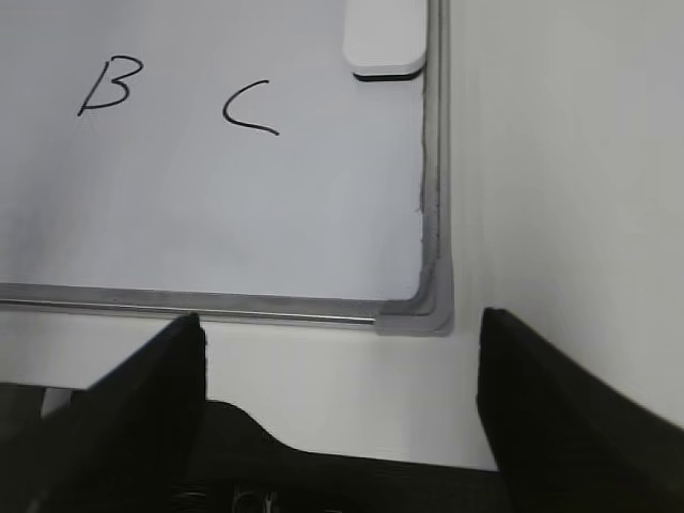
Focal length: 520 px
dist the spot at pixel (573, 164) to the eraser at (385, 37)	16.0 cm
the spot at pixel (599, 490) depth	6.8 cm
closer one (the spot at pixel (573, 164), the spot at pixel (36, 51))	the spot at pixel (573, 164)
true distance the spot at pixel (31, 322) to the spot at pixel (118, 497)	36.4 cm
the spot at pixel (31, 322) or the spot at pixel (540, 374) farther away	the spot at pixel (31, 322)
